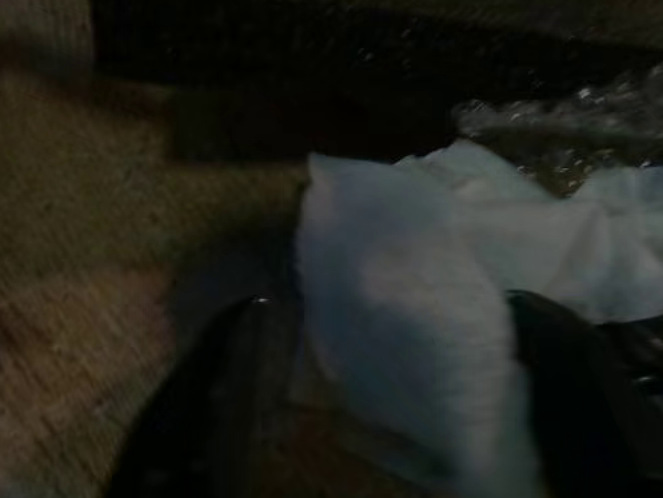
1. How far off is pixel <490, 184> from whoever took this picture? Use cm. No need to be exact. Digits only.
11
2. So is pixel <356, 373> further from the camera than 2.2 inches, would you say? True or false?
True
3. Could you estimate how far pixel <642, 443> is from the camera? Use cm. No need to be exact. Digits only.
7
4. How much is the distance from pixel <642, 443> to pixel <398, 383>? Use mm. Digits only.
35
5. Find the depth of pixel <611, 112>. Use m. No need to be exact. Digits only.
0.13
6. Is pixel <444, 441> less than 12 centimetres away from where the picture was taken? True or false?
True
